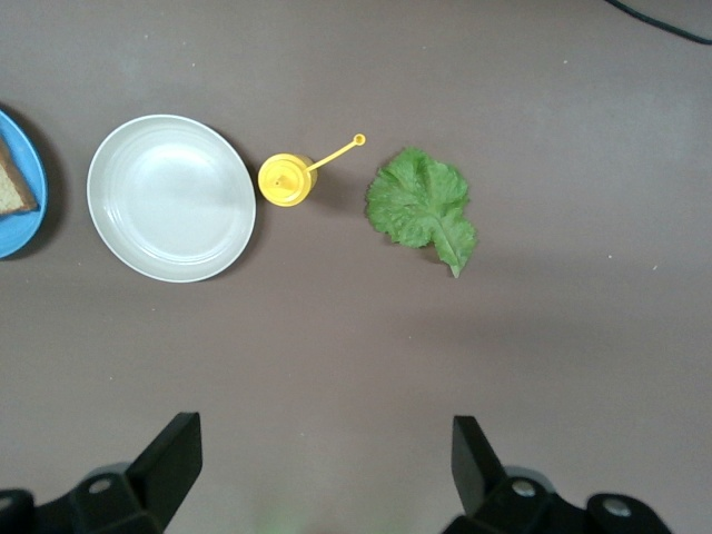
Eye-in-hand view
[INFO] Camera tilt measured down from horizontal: 75°
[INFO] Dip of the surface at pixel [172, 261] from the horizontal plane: 24°
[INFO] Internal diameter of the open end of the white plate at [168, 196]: 18.7 centimetres
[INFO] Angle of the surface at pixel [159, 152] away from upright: 82°
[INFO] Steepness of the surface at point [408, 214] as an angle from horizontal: 12°
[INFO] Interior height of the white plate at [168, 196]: 1.9 centimetres
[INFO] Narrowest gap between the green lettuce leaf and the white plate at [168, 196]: 13.4 centimetres
